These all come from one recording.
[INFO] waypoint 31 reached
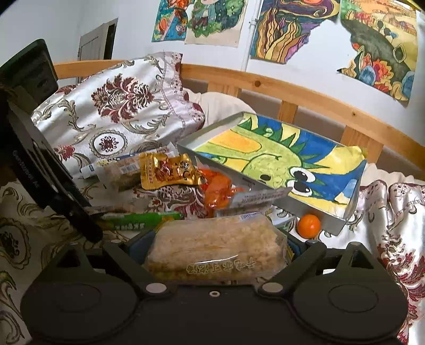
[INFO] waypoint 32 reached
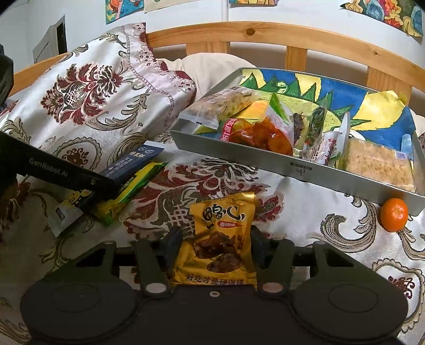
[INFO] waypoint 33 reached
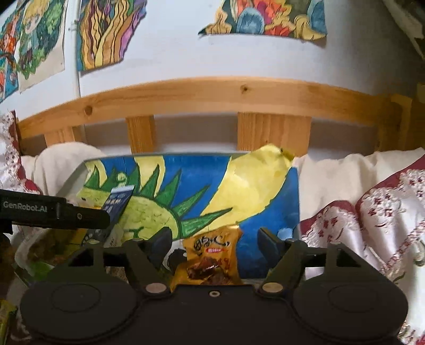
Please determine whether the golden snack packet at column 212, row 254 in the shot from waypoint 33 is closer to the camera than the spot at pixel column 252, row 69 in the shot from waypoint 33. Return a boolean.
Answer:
True
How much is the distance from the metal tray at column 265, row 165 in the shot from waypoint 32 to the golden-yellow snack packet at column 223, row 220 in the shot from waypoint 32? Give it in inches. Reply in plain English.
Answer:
The metal tray at column 265, row 165 in the shot from waypoint 32 and the golden-yellow snack packet at column 223, row 220 in the shot from waypoint 32 sit about 4 inches from each other.
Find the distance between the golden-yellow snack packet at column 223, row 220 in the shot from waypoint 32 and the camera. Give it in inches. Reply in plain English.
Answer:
Seen from the camera, the golden-yellow snack packet at column 223, row 220 in the shot from waypoint 32 lies at a depth of 6 inches.
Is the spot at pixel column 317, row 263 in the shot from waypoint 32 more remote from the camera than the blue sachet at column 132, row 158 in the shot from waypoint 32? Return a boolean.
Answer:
False
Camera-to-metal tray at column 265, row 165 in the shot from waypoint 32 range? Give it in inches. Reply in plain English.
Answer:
Looking through the camera, the metal tray at column 265, row 165 in the shot from waypoint 32 is about 9 inches away.
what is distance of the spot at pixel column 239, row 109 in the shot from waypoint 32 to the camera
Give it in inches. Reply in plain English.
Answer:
The z-distance from the camera to the spot at pixel column 239, row 109 in the shot from waypoint 32 is 12 inches.
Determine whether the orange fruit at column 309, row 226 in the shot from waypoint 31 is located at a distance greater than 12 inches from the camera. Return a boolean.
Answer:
False
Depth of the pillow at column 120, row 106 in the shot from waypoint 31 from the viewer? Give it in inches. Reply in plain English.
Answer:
The distance from the camera to the pillow at column 120, row 106 in the shot from waypoint 31 is 18 inches.
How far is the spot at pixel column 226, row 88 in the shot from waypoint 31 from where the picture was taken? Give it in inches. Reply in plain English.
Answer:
The distance from the camera to the spot at pixel column 226, row 88 in the shot from waypoint 31 comes out to 23 inches.
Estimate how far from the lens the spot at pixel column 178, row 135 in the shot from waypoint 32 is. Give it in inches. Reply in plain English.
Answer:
The picture puts the spot at pixel column 178, row 135 in the shot from waypoint 32 at a depth of 11 inches.
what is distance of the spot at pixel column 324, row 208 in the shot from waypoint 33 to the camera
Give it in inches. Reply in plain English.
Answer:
The spot at pixel column 324, row 208 in the shot from waypoint 33 lies at roughly 7 inches from the camera.
